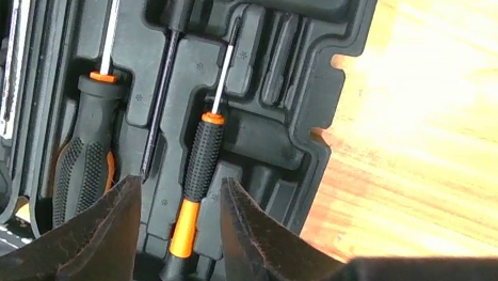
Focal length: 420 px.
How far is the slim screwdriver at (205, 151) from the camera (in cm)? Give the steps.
Physical size ≈ 1.3 cm
Edges: (192, 148), (217, 154)
Apparent size = sqrt((217 - 192)^2 + (154 - 148)^2) = 26 px
Distance = focal length * physical size / apparent size = 420 * 1.3 / 26 = 21.0 cm
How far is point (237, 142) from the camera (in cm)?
21.6
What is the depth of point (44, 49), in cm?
22.1
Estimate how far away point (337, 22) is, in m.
0.184
